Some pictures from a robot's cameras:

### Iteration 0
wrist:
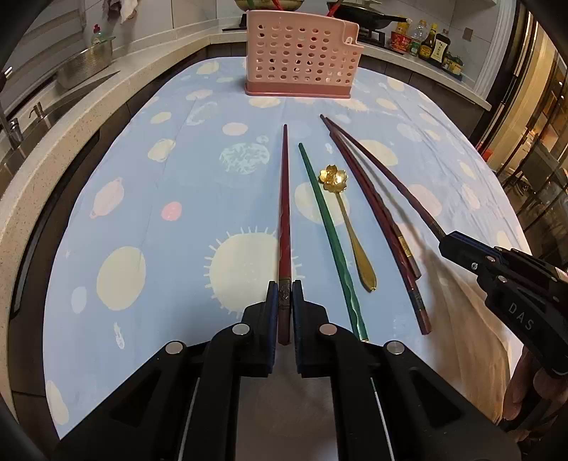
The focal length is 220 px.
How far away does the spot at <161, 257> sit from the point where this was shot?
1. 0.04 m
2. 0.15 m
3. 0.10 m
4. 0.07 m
2

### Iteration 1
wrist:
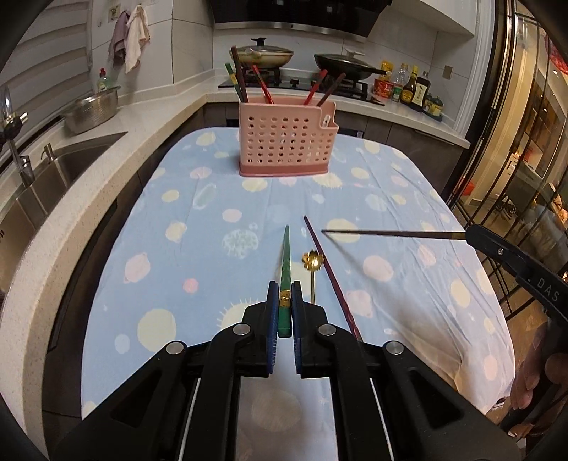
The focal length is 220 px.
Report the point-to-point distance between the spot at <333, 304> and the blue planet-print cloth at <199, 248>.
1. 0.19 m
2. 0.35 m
1
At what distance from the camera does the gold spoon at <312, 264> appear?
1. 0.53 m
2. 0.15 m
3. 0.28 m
3
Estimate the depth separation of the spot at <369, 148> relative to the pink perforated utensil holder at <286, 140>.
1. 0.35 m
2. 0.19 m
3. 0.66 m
2
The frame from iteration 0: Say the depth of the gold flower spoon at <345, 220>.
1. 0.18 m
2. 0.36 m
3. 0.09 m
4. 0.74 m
1

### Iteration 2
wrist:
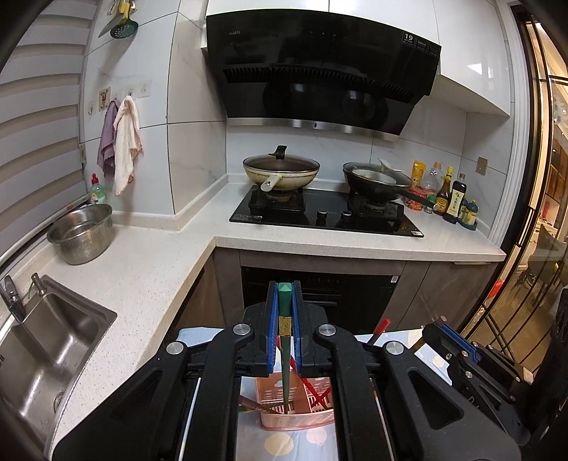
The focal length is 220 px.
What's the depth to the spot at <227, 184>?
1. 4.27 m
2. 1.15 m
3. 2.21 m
2
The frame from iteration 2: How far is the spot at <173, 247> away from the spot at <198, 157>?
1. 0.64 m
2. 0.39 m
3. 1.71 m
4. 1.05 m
2
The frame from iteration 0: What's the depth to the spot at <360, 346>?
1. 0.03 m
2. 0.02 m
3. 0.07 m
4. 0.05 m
3
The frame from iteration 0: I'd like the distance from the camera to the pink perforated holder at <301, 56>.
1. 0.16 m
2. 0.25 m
2
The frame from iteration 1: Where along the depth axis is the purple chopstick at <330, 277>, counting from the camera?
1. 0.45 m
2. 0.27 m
2
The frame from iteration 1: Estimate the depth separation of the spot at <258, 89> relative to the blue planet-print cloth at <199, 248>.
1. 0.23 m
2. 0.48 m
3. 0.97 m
2
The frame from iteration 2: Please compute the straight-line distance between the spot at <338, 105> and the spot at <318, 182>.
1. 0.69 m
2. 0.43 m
2
